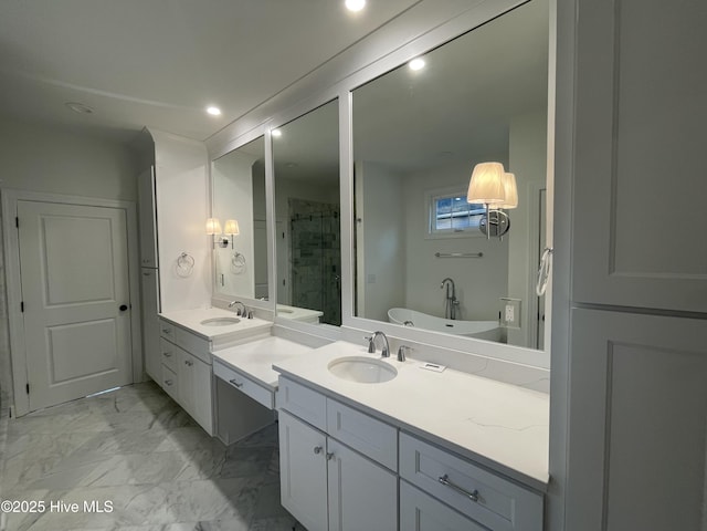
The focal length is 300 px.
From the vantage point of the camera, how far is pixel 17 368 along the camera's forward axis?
269cm

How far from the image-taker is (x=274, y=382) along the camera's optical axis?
5.24 ft

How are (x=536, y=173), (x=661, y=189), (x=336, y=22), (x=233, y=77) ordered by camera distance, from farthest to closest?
(x=233, y=77), (x=336, y=22), (x=536, y=173), (x=661, y=189)

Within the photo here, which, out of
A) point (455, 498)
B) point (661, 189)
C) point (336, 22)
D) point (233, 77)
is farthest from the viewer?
point (233, 77)

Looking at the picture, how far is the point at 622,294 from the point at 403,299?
1.17 m

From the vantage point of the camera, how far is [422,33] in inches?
57.9

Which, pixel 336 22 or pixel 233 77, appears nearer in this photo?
pixel 336 22

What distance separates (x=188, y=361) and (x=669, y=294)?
107 inches

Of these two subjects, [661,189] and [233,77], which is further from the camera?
[233,77]

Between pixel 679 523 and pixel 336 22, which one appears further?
pixel 336 22

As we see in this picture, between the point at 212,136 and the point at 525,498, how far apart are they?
3490 mm

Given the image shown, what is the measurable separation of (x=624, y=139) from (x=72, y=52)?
8.74ft

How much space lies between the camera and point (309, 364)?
151 cm

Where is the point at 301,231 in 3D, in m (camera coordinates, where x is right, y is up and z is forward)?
(-0.42, 0.27, 2.39)

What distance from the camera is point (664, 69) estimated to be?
58cm

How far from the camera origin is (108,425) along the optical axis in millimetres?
2547

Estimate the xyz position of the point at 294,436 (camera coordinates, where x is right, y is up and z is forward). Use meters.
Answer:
(-0.28, -0.82, 1.43)

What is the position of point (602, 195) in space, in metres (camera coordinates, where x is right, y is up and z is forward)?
(0.55, 0.15, 0.65)

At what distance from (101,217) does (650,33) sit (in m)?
4.07

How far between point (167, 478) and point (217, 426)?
0.38 metres

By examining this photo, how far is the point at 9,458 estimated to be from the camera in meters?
2.14

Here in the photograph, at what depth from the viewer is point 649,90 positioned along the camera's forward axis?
600mm

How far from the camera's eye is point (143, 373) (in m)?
3.37
